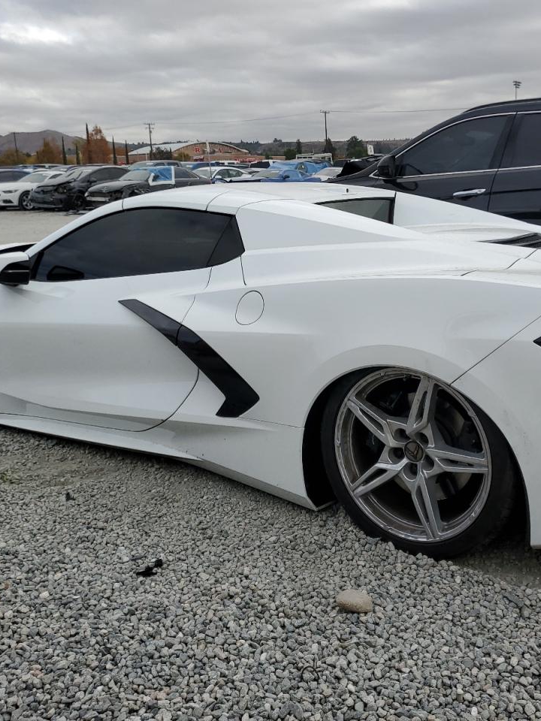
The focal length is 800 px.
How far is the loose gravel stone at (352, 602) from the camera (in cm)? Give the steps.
Opposite edges: (335, 599), (373, 603)
Physical size: about 12.4 cm
Size in pixels = sqrt((373 - 335)^2 + (603 - 599)^2) = 38 px
Depth = focal length * physical size / size in pixels = 800 * 12.4 / 38 = 261.1 cm
